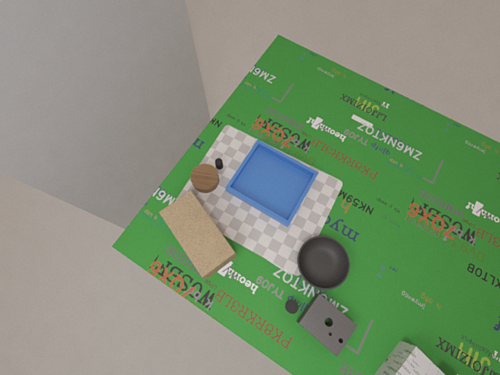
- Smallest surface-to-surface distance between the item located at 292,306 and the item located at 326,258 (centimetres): 4 cm
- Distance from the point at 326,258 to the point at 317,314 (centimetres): 10 cm
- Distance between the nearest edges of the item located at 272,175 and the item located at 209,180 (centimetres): 2 cm
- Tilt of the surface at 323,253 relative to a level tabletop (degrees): 2 degrees
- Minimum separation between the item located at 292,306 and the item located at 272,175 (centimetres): 13 cm
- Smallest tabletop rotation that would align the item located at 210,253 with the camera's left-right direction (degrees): 53 degrees
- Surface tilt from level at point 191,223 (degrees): 0 degrees
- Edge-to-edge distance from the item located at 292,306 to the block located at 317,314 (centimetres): 1 cm
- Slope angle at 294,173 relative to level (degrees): 0 degrees
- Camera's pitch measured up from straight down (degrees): 19 degrees
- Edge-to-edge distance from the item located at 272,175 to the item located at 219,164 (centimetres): 3 cm
